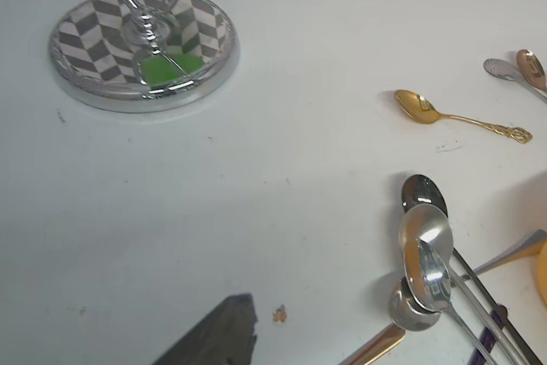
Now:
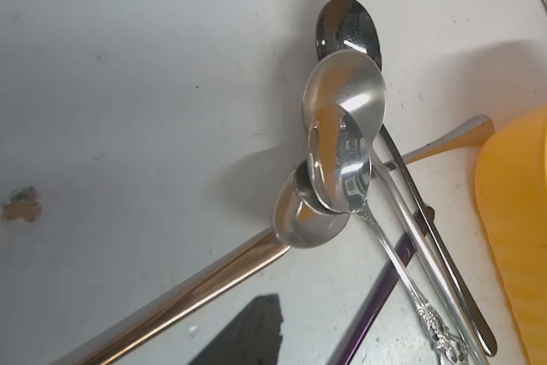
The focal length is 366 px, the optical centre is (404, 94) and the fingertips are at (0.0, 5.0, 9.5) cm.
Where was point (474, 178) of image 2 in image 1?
[538, 280]
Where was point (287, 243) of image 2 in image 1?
[403, 330]
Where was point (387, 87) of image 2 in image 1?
[453, 223]
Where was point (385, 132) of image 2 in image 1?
[457, 254]
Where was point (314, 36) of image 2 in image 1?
[401, 201]
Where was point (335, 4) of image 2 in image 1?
[410, 180]
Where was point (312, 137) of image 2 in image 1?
[406, 261]
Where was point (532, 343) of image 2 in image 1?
out of view
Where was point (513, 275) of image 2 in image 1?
out of view
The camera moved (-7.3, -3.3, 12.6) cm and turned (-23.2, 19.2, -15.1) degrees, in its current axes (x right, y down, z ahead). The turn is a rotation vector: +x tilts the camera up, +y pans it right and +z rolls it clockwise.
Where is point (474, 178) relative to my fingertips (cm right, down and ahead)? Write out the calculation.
Same point in image 1: (538, 280)
Lens distortion: small
With the camera's turn undone = (538, 280) rotated by (23.2, -19.2, 15.1) degrees = (376, 123)
Shift in x = 376 - 474 = -98 px
Pixels from centre = 376 - 404 = -28 px
Depth = (focal length * move right - pixels from centre * move ahead) / shift = (366 * (-7.3) - (-28) * 12.6) / (-98) = (-2671.8 - (-352.8)) / (-98) = -2319 / (-98) = 23.7 cm
Right of the camera ≈ 4.5 cm
Down from the camera ≈ 5.0 cm
Offset = (right, down, depth) - fingertips = (4.5, 5.0, 23.7) - (0.0, 5.0, 9.5) = (4.5, 0.0, 14.2) cm
Would the fingertips close on that exact spot? no
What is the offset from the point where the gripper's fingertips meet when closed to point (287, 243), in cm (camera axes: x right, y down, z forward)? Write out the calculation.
Same point in image 1: (403, 330)
Lens distortion: small, but non-square pixels can throw off triangulation
Depth by eye ≈ 15.3 cm
Right of the camera ≈ -4.9 cm
Down from the camera ≈ 5.8 cm
Offset = (right, down, depth) - fingertips = (-4.9, 5.8, 15.3) - (0.0, 5.0, 9.5) = (-4.9, 0.8, 5.8) cm
Would the fingertips close on that exact spot? no
